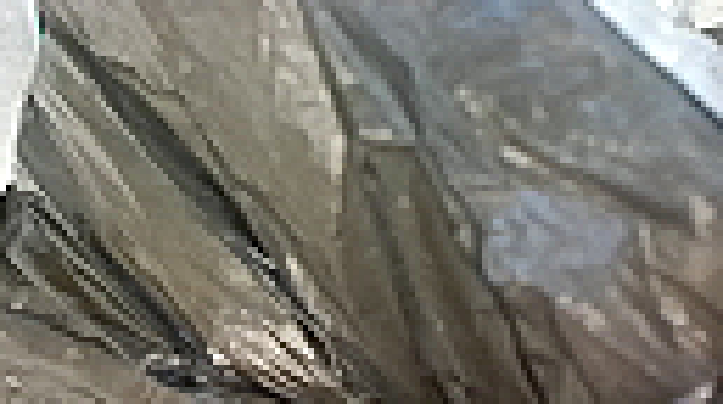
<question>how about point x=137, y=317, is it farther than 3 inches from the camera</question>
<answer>Yes</answer>
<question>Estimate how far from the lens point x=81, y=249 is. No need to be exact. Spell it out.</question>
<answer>Six inches</answer>
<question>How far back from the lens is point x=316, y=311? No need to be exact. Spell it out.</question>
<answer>Five inches</answer>
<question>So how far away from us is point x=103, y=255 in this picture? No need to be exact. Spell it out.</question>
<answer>Six inches</answer>
